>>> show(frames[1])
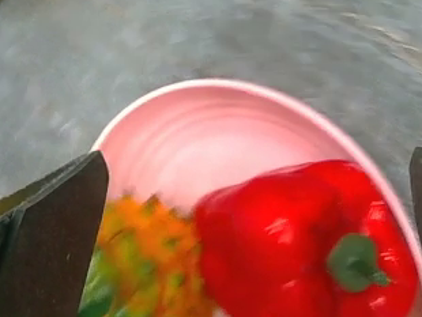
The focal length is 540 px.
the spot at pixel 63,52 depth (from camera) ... 13.1 inches
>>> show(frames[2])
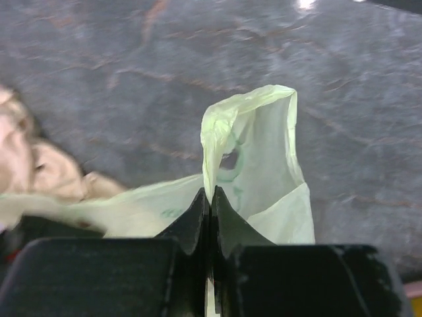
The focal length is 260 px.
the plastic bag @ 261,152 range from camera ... 8.3 inches
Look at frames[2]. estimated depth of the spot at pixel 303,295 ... 1.1 inches
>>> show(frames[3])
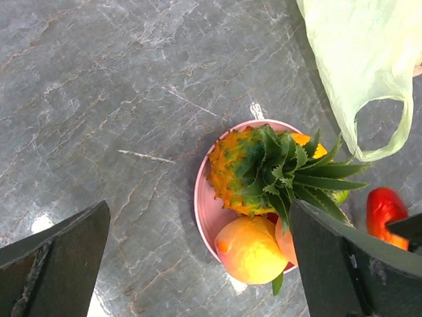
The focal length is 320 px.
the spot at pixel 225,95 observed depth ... 16.4 inches
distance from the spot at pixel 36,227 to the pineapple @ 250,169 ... 9.0 inches
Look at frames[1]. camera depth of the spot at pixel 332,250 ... 8.0 inches
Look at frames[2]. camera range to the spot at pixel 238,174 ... 9.0 inches
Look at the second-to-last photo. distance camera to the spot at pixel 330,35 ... 6.1 inches
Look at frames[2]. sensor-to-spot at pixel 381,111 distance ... 6.3 inches
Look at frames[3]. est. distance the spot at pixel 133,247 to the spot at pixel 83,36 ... 9.5 inches
